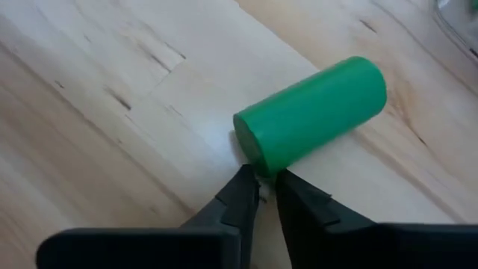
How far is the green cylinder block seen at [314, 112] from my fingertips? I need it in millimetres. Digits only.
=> 36
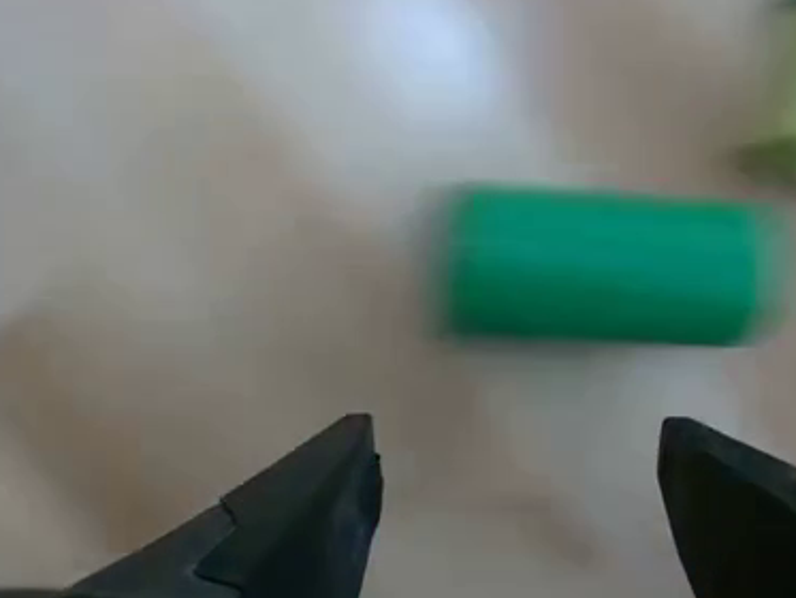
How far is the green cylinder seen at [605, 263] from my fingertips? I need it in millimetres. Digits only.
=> 36
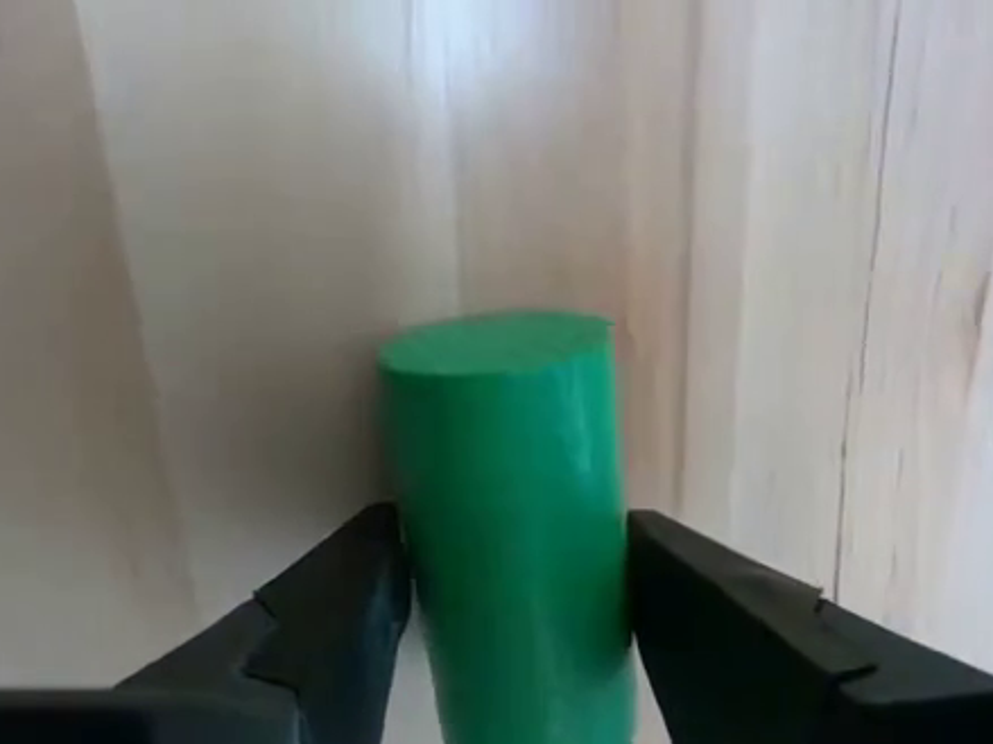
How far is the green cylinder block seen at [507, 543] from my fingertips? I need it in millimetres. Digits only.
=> 21
